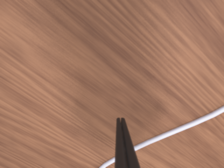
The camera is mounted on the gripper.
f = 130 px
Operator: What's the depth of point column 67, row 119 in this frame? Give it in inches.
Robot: 6.2 inches
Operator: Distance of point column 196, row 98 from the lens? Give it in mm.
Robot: 146 millimeters
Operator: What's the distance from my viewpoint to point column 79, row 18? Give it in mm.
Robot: 117 millimeters
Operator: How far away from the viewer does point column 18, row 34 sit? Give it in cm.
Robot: 12.1 centimeters
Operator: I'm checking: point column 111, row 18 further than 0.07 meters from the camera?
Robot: Yes
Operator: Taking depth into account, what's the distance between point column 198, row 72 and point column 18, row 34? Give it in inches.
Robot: 7.0 inches
